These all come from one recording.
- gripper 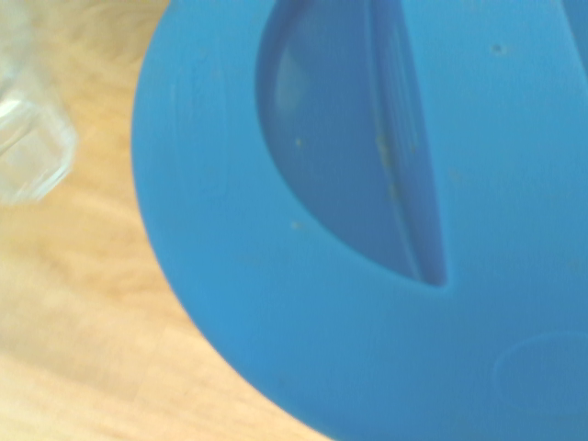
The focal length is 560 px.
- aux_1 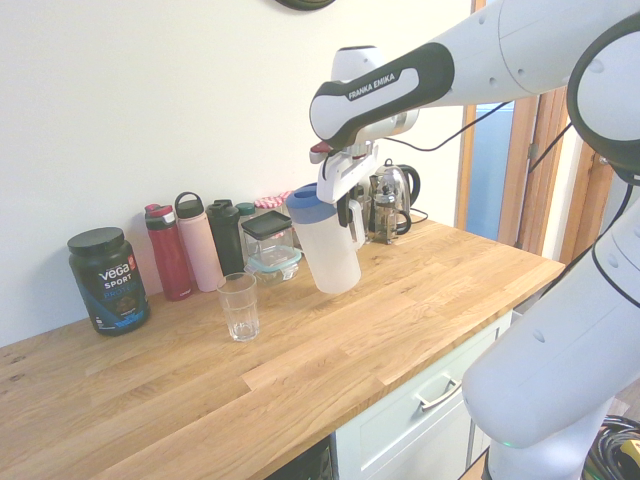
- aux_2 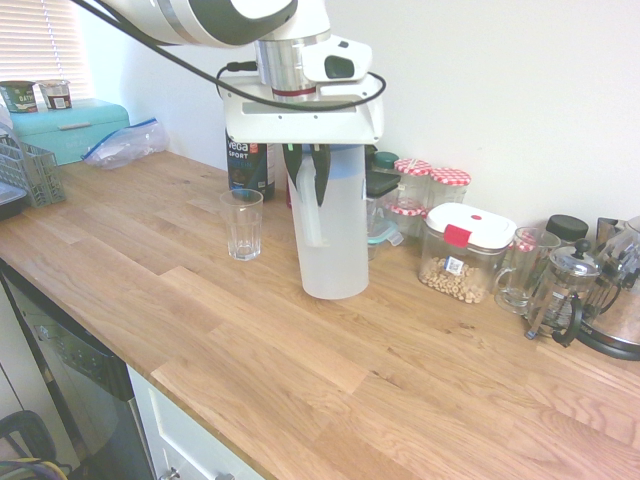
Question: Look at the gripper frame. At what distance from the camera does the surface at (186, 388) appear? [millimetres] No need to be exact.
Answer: 352 mm.

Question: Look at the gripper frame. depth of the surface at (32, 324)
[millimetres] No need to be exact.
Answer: 351 mm.

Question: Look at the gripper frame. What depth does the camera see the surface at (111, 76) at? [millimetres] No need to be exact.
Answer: 389 mm.

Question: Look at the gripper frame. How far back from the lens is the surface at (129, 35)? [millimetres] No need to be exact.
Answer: 396 mm.

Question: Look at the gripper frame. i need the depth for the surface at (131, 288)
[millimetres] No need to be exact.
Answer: 362 mm.

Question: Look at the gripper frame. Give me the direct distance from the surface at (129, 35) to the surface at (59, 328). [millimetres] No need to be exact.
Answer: 205 mm.

